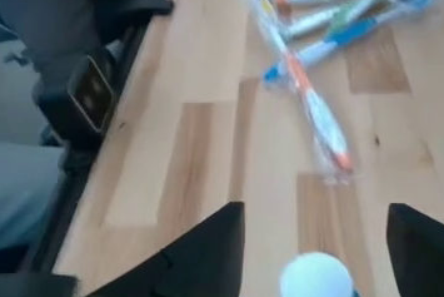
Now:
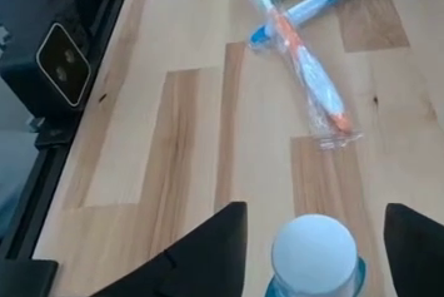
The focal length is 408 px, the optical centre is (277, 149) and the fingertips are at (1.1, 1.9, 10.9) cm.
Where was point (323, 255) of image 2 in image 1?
[322, 285]
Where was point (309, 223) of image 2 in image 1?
[311, 258]
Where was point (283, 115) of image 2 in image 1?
[291, 152]
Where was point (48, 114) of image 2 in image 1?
[73, 138]
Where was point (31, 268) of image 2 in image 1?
[53, 283]
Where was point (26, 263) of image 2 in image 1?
[47, 278]
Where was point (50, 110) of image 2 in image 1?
[76, 135]
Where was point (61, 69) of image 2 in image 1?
[89, 97]
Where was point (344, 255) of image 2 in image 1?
[341, 285]
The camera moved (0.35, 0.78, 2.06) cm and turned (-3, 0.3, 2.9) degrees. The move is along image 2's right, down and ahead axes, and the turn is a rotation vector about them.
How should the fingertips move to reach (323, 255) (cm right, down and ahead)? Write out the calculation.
Same point in image 1: (322, 285)
Lens distortion: small
With the camera's turn undone = (322, 285) rotated by (3, -0.3, -2.9) degrees = (325, 259)
Parallax in y = 259 - 255 = 4 px, too small to triangulate
Depth by eye: about 10.6 cm
Right of the camera = (x - centre x) * depth / focal length = (323 - 277) * 10.6 / 408 = 1.2 cm
Down from the camera = (y - centre y) * depth / focal length = (255 - 149) * 10.6 / 408 = 2.8 cm
Offset = (right, down, depth) - fingertips = (1.2, 2.8, 10.6) - (1.1, 1.9, 10.9) = (0.1, 0.9, -0.3) cm
Would the fingertips close on that exact spot? yes
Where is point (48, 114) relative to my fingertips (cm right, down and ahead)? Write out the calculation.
Same point in image 1: (73, 138)
Lens distortion: small
With the camera's turn undone = (73, 138) rotated by (3, -0.3, -2.9) degrees = (69, 127)
Parallax in x = 69 - 48 = 21 px
Pixels from centre = 69 - 277 = -208 px
Depth = (focal length * move right - pixels from centre * move ahead) / parallax = (408 * 0.35 - (-208) * 2.06) / 21 = (142.8 - (-428.48)) / 21 = 571.28 / 21 = 27.2 cm
Right of the camera = (x - centre x) * depth / focal length = (48 - 277) * 27.2 / 408 = -15.3 cm
Down from the camera = (y - centre y) * depth / focal length = (114 - 149) * 27.2 / 408 = -2.3 cm
Offset = (right, down, depth) - fingertips = (-15.3, -2.3, 27.2) - (1.1, 1.9, 10.9) = (-16.4, -4.2, 16.3) cm
Would the fingertips close on that exact spot? no
